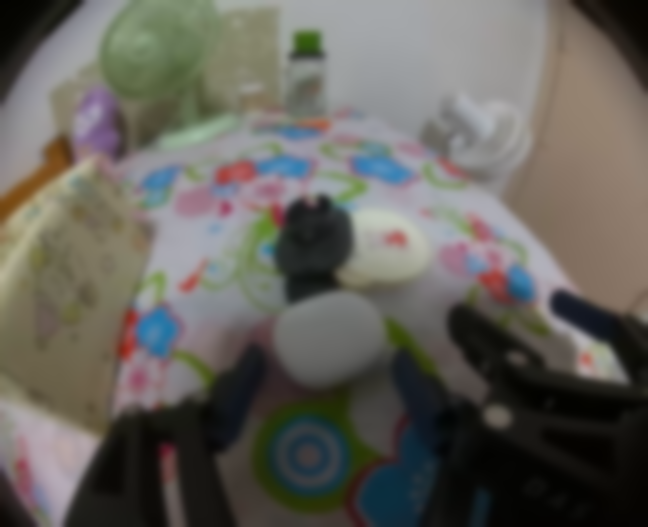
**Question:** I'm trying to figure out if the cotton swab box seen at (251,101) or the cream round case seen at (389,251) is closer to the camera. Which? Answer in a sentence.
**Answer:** The cream round case is closest.

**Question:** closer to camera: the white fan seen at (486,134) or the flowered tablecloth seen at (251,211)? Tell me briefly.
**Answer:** The flowered tablecloth, it seems.

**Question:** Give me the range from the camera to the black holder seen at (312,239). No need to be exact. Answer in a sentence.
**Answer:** The depth is 0.16 m.

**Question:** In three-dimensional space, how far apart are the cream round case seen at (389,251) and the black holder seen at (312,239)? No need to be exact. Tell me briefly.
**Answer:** Approximately 0.05 m.

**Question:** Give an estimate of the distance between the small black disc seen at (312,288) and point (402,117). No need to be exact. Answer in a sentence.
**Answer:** They're about 0.71 m apart.

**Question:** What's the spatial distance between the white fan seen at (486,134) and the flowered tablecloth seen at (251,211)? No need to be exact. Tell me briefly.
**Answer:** Roughly 0.67 m in a straight line.

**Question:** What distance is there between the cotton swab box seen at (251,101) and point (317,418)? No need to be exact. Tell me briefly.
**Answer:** Best guess: 0.54 m.

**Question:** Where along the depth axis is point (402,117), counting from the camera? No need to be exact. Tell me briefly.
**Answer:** Approximately 0.60 m.

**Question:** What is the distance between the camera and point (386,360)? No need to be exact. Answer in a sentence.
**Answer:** I'd say 0.12 m.

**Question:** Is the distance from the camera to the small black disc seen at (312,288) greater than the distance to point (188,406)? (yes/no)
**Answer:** Yes.

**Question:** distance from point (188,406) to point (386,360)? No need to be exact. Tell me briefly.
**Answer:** Around 0.10 m, point to point.

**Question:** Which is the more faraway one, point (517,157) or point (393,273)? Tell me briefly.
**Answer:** Point (517,157), by depth.

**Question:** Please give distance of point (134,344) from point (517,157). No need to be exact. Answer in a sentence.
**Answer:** My estimate is 0.78 m.

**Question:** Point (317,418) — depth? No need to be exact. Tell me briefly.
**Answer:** Roughly 0.10 m from the viewpoint.

